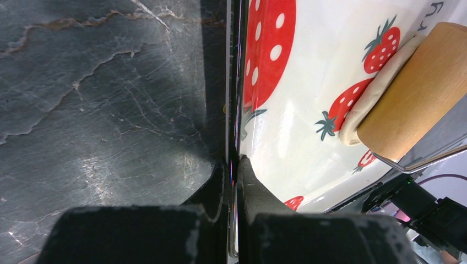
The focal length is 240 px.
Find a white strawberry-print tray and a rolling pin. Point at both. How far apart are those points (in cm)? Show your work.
White strawberry-print tray: pixel (323, 43), depth ≈ 13.0 cm
Rolling pin: pixel (427, 88), depth ≈ 15.9 cm
Gap across the image ≈ 8.3 cm
Depth gap = 15.9 - 13.0 = 2.9 cm
Distance = sqrt(gap across the image^2 + depth gap^2) = sqrt(8.3^2 + 2.9^2) = 8.8 cm
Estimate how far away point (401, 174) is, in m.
0.46
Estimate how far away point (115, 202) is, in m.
0.13
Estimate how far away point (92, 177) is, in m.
0.11
